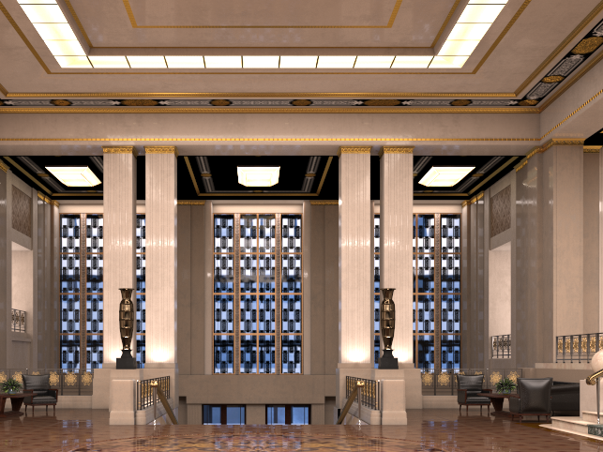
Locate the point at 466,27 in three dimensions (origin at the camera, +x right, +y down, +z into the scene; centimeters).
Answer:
(303, -360, 1627)

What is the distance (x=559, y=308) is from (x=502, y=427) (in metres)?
6.30

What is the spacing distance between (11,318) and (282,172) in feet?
28.2

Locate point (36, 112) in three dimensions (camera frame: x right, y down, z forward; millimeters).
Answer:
(-6400, -2719, 20295)

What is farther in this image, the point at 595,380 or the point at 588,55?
the point at 588,55

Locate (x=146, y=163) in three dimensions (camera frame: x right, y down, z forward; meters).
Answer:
(-3.77, -1.49, 20.41)

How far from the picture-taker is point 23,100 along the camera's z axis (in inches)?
777

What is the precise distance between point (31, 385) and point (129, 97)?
703 centimetres

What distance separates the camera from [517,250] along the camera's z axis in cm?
2258

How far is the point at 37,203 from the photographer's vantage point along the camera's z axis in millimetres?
25408

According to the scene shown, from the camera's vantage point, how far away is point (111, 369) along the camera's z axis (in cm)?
1799

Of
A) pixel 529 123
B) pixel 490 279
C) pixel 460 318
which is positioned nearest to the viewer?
pixel 529 123

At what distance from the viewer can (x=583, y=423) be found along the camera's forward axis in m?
13.0

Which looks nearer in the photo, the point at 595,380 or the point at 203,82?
the point at 595,380

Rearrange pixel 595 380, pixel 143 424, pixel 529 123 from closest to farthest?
pixel 595 380 → pixel 143 424 → pixel 529 123

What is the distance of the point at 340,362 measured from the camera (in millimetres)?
20016

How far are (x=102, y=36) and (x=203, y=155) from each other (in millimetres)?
5270

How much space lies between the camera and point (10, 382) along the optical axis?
54.0ft

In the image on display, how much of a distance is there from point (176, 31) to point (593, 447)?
422 inches

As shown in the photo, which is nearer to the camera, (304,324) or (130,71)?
(130,71)

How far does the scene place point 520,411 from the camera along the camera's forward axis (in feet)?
49.5

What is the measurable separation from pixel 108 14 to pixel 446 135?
8.80m

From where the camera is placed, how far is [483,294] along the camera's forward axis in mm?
25690
